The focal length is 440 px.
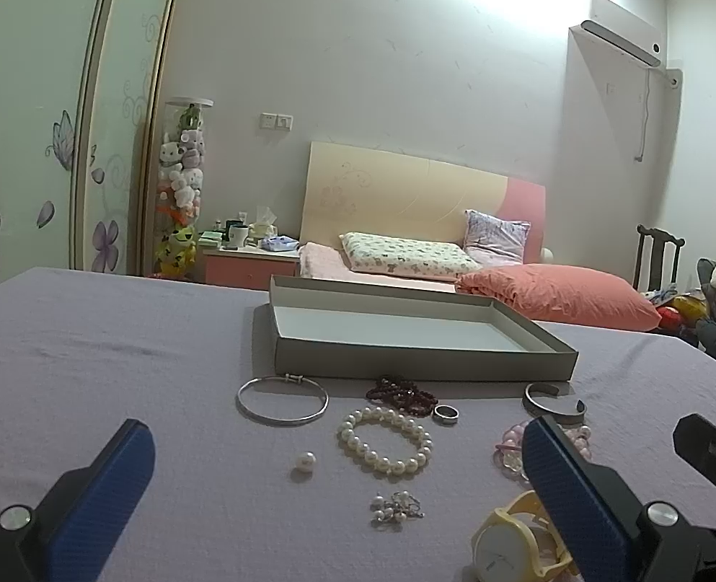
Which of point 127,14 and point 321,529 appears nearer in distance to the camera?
point 321,529

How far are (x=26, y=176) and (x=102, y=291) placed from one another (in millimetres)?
859

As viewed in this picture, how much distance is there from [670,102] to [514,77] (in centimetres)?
146.2

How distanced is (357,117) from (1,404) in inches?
90.97

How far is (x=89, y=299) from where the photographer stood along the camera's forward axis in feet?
1.50

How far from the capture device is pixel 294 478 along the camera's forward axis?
245 mm

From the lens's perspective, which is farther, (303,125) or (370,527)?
(303,125)

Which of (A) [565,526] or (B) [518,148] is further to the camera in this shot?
(B) [518,148]

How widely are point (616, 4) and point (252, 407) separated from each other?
336.9 cm

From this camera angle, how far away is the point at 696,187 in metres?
2.37

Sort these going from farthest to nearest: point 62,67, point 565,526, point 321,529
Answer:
1. point 62,67
2. point 321,529
3. point 565,526

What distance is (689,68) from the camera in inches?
90.79

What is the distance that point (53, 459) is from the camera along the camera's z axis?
0.673ft

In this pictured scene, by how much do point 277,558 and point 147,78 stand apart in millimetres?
2295

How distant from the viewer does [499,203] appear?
97.92 inches

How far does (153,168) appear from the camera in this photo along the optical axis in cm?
206.4

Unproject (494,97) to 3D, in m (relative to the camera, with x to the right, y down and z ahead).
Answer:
(0.819, -1.152, 2.381)

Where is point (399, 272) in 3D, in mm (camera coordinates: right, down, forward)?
(189, -86, 2033)

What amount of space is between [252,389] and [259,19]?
234.6cm

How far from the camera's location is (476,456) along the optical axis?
0.963 ft

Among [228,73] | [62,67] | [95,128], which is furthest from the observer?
[228,73]

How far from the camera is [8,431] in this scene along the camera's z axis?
8.36 inches

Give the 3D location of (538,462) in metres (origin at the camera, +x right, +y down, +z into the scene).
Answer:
(0.046, 0.043, 0.098)
